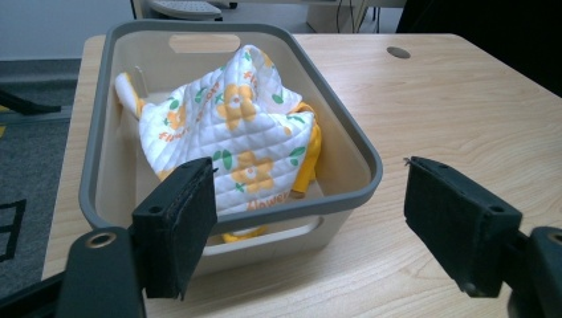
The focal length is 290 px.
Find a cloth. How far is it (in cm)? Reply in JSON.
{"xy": [231, 139], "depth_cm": 19.0}
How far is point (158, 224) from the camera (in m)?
0.07
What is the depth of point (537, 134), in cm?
44.0
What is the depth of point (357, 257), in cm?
25.3
